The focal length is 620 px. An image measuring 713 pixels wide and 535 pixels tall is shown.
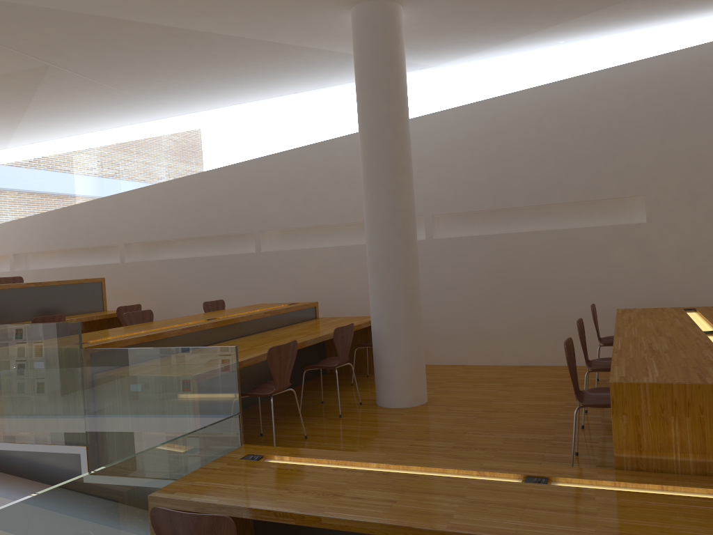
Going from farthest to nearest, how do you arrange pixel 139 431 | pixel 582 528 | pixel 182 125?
pixel 182 125, pixel 139 431, pixel 582 528

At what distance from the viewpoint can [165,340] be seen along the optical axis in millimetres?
4505

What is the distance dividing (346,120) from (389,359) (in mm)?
3372

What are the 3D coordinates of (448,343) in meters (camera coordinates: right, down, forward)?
(1.00, 0.83, 6.72)

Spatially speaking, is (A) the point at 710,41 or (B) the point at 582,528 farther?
(A) the point at 710,41

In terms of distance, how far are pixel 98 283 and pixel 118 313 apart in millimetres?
836

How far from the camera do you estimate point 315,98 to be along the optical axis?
7.38 metres

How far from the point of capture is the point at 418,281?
5.07 meters

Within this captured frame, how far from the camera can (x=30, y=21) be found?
17.4 ft

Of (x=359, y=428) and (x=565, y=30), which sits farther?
(x=565, y=30)

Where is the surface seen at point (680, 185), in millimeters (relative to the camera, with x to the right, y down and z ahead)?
(3033, -766, 5778)

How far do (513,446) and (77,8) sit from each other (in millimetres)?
4779

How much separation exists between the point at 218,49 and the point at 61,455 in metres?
3.92

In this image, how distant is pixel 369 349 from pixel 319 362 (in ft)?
4.68

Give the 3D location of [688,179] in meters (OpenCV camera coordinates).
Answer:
(3.10, -0.82, 5.75)

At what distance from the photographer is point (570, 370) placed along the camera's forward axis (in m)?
3.20

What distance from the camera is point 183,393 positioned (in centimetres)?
355

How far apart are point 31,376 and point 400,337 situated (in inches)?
103

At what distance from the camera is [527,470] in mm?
2726

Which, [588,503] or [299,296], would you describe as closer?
[588,503]

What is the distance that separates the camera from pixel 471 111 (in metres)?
6.53

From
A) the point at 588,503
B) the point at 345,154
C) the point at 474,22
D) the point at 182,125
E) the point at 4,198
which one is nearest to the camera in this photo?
the point at 588,503

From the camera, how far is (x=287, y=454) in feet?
10.4
